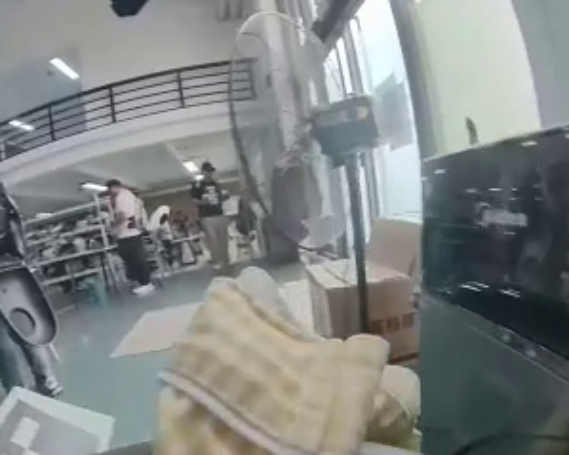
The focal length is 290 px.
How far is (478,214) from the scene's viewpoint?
0.596 feet

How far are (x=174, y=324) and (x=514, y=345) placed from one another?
99.19 inches

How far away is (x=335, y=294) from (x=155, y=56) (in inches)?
235.09

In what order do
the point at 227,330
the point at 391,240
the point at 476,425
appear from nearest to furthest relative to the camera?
the point at 227,330, the point at 476,425, the point at 391,240

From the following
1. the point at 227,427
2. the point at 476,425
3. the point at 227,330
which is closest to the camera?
the point at 227,427

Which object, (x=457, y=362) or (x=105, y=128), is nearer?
(x=457, y=362)

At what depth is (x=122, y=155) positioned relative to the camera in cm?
508.3

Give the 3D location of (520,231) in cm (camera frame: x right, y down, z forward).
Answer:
(13.8, -0.4, 14.6)

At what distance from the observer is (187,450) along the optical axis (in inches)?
2.56

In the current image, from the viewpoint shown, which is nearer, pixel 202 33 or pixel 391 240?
pixel 391 240

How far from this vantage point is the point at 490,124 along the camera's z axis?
3.979ft

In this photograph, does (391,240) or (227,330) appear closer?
(227,330)

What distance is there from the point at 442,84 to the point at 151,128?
496.9 cm

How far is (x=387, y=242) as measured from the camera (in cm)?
141.7

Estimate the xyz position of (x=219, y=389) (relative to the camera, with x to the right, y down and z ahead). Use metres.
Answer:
(-0.020, 0.048, 0.076)

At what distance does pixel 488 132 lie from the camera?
1.231 meters

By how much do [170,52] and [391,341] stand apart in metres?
6.113

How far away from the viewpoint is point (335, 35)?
2.629 m

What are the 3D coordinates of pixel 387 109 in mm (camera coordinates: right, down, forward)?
(752, -891, 2097)

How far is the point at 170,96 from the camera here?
5.149 m

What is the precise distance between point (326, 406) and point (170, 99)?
19.771 feet

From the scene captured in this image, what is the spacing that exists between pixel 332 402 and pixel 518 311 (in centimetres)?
14.7

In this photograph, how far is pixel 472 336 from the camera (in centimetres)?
18.9
